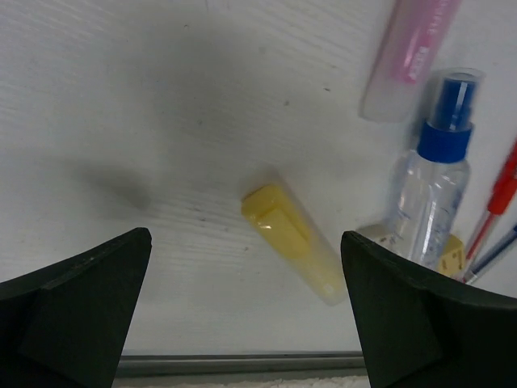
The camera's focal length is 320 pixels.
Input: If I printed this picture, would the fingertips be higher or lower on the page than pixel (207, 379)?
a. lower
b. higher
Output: b.
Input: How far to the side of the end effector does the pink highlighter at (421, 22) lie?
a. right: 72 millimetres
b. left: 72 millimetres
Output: a.
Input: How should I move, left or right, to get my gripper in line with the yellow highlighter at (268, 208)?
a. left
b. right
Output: b.
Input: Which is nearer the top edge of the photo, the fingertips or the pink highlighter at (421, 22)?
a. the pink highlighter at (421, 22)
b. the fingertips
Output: a.
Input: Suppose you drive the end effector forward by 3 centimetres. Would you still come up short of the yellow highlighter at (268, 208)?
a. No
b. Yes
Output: a.
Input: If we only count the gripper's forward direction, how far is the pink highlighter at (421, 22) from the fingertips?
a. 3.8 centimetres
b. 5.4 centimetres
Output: b.
